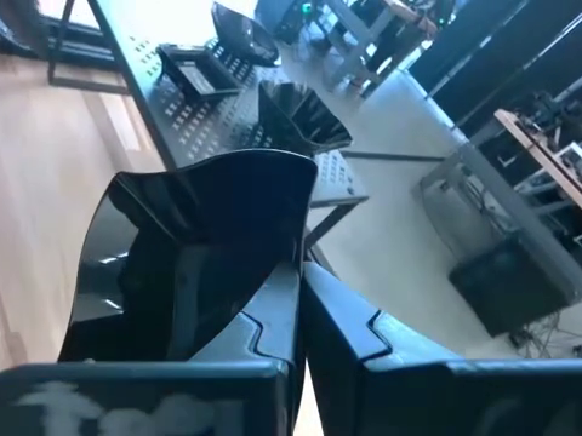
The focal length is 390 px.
the spot at (229, 141) camera distance	351mm
line length the spot at (89, 78) to the spot at (173, 299)	492mm
farther from viewpoint the spot at (173, 299) vs the spot at (560, 218)	the spot at (560, 218)
the spot at (508, 95) depth value	4245mm
depth at the spot at (10, 254)	327mm
the spot at (89, 78) depth (from camera)	515mm
distance from camera to the spot at (517, 248)	2362mm
